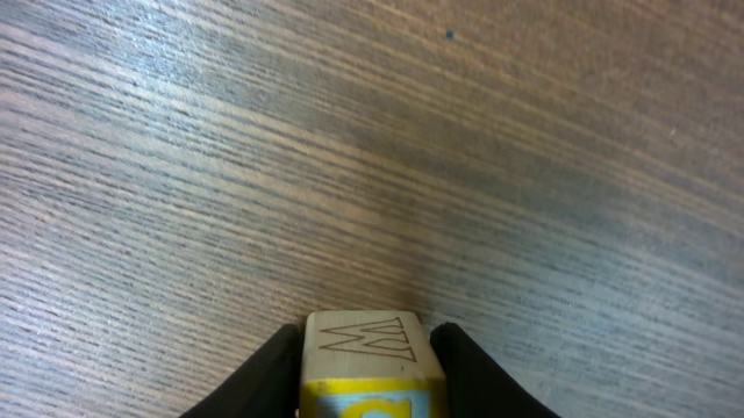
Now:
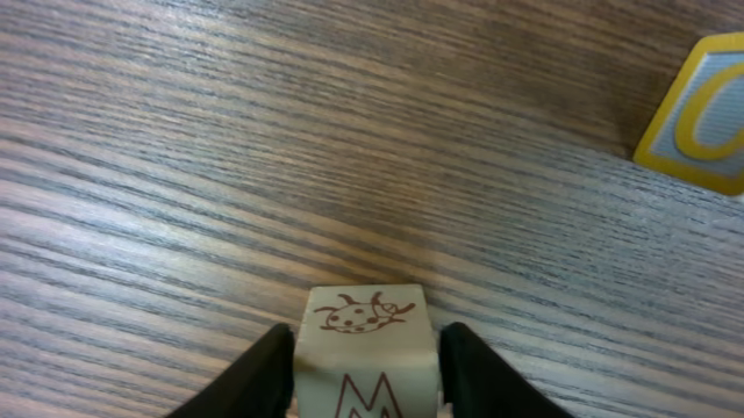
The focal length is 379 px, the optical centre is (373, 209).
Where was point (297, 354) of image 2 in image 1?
on the gripper
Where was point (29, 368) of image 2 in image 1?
out of view
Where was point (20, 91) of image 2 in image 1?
out of view
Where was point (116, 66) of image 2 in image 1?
out of view
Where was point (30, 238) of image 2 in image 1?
out of view
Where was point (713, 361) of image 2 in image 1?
out of view
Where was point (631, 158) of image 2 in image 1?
out of view
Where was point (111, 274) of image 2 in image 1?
out of view
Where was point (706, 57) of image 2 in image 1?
out of view
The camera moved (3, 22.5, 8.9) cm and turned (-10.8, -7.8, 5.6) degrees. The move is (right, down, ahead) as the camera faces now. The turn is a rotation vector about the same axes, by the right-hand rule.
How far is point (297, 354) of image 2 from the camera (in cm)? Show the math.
In image 1: it moves with the camera, so can't triangulate
Depth by eye ~ 8.2 cm
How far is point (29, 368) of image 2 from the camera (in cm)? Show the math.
In image 1: out of view, so can't triangulate
Depth by eye ~ 11.5 cm
